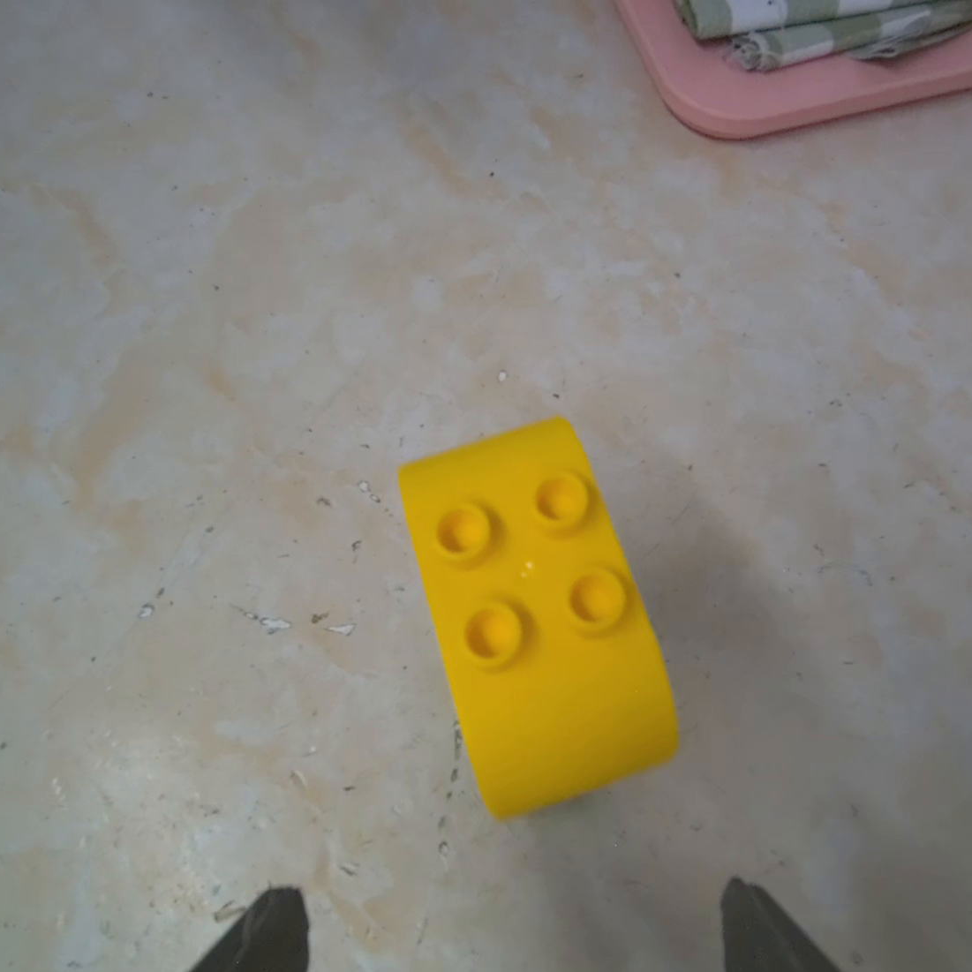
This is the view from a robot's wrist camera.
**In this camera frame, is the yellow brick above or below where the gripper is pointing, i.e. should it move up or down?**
Up

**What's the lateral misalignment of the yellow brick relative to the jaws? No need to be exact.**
Right by 3 mm

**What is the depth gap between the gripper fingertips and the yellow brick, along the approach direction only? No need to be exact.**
9 mm

